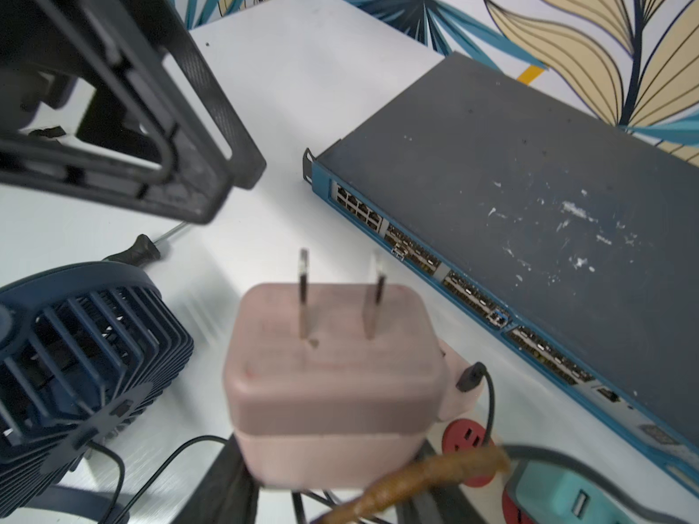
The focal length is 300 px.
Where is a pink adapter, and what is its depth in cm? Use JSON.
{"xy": [343, 373], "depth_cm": 5.2}
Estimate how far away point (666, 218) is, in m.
0.288
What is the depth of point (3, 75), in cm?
9.1
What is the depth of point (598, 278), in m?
0.256
